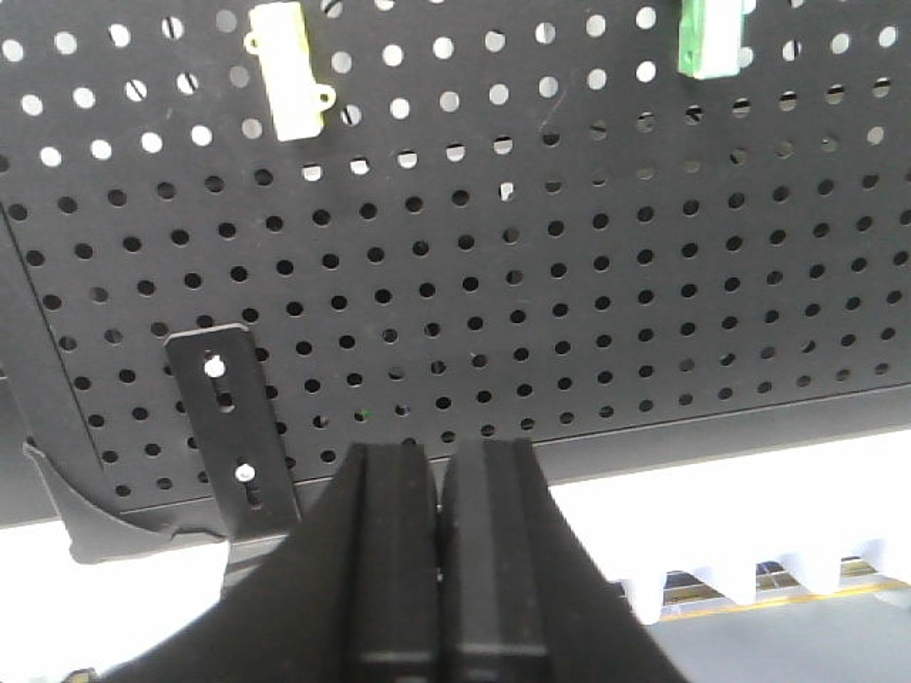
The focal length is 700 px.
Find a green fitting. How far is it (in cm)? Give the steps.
Location: (712, 37)
Edges: (679, 39), (740, 39)
Apparent size = 740 - 679 = 61 px
Real size: about 1.9 cm
Depth = focal length * real size / apparent size = 700 * 1.9 / 61 = 21.8 cm
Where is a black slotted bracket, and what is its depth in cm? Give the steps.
Location: (234, 419)
Edges: (197, 443), (275, 421)
Apparent size = sqrt((275 - 197)^2 + (443 - 421)^2) = 81 px
Real size: about 3.0 cm
Depth = focal length * real size / apparent size = 700 * 3.0 / 81 = 25.9 cm
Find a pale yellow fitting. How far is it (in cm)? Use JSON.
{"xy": [288, 70], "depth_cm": 20.1}
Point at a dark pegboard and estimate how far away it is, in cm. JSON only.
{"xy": [568, 285], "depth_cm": 25.1}
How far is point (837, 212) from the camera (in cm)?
24.9
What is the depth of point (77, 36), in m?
0.206
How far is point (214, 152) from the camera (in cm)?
22.3
